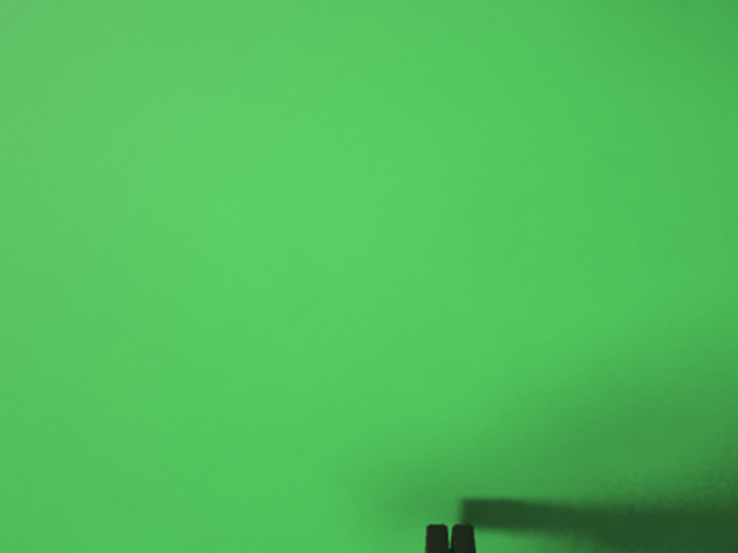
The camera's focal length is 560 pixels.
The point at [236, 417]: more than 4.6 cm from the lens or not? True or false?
True
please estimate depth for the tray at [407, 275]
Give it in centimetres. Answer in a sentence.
That's 9.1 cm.
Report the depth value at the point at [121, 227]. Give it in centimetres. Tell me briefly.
Roughly 8.9 cm.
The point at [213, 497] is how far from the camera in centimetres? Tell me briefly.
12.0 cm.
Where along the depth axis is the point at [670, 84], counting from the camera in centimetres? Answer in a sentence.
That's 7.4 cm.
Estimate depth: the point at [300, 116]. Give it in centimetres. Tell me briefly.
About 7.9 cm.
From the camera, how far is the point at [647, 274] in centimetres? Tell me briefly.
Depth: 8.9 cm.
